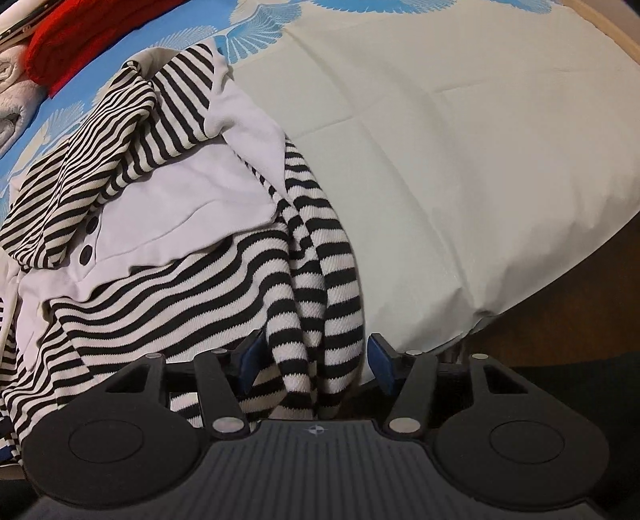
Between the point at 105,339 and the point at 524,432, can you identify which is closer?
the point at 524,432

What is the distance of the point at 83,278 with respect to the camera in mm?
212

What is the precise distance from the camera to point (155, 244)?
211mm

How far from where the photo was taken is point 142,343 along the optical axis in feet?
0.590

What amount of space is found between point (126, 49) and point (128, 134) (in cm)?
54.6

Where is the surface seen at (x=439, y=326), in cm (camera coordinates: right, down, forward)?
(7.4, 3.5, 17.0)

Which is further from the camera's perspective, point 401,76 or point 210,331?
point 401,76

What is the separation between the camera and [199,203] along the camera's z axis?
212mm

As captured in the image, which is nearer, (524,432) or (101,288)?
(524,432)

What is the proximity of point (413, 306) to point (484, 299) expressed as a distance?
49 millimetres

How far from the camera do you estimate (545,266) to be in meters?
0.169

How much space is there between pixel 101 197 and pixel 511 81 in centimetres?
45.2

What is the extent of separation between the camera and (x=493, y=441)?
0.152 ft

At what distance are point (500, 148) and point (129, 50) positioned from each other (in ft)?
2.534

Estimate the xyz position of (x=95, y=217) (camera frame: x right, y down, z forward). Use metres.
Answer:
(-0.231, -0.054, 0.245)

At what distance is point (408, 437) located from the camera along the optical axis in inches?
2.11

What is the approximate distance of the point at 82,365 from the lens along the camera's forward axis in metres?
0.190

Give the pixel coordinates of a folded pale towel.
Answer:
(13, 108)
